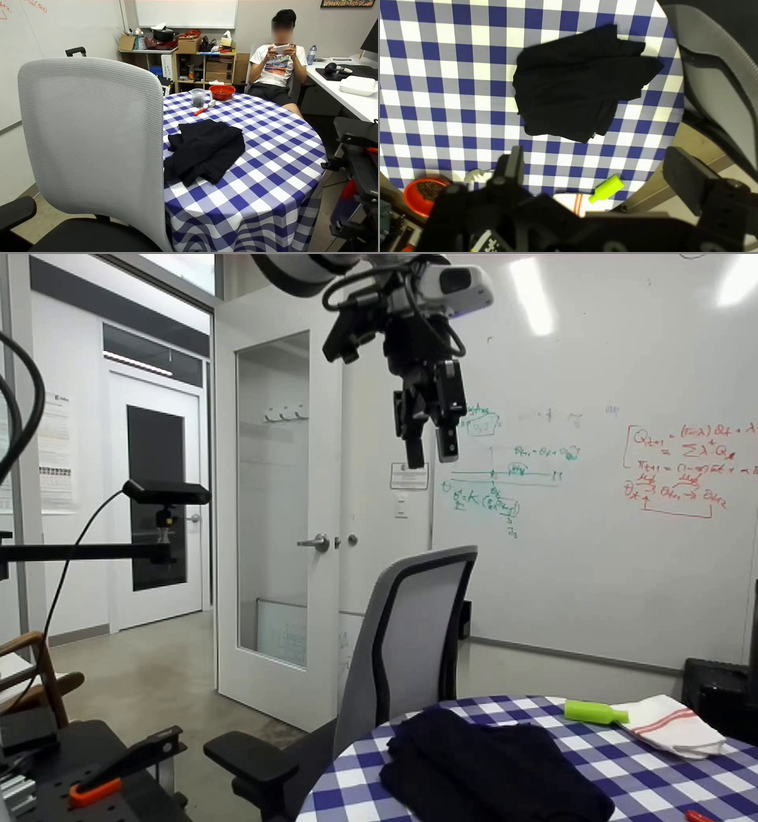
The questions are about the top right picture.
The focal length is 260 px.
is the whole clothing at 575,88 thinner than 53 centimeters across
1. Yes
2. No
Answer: 1
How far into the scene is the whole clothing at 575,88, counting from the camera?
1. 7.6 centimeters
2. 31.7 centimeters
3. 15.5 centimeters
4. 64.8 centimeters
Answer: 4
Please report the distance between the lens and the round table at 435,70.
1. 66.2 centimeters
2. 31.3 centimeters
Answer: 1
